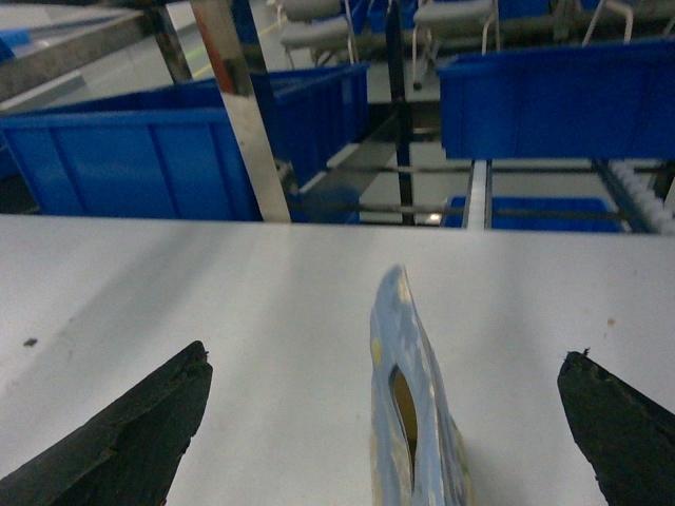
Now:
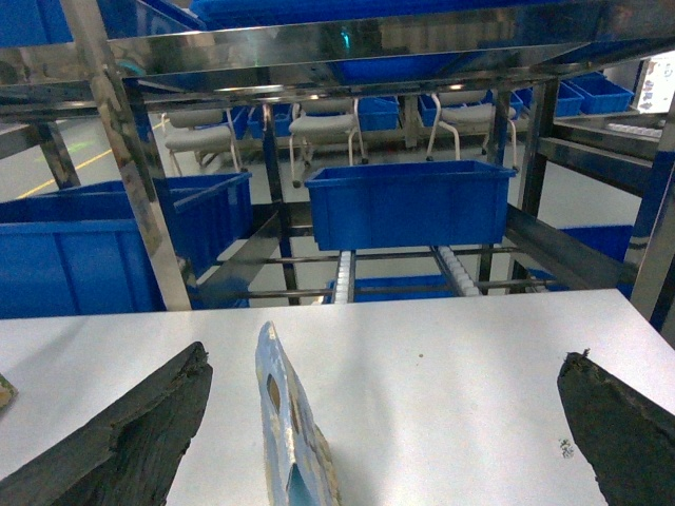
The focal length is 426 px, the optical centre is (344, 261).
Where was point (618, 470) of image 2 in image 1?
on the gripper
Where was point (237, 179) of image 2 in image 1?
[353, 71]
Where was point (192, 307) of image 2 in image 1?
[292, 219]
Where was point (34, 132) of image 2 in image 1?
[147, 20]
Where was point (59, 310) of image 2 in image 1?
[159, 212]
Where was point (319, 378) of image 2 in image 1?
[450, 334]
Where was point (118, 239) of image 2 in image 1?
[213, 135]
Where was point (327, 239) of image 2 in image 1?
[458, 145]
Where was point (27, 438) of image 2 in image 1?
[109, 356]
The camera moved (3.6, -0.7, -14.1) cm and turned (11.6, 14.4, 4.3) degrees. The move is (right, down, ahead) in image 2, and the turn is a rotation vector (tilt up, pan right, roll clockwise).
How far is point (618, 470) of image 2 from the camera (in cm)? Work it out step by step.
Same point in image 1: it moves with the camera, so can't triangulate
Depth by eye ~ 8.2 cm
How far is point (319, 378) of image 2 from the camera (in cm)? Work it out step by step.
Same point in image 1: (450, 334)
Lens distortion: small
With the camera's turn undone = (450, 334) rotated by (-11.6, -14.4, -4.3) degrees = (352, 419)
Shift in y = 419 - 378 = 41 px
Pixels from centre = 419 - 261 = 158 px
Depth = (focal length * move down - pixels from centre * move ahead) / shift = (426 * (-0.7) - 158 * (-14.1)) / 41 = (-298.2 - (-2227.8)) / 41 = 1929.6 / 41 = 47.1 cm
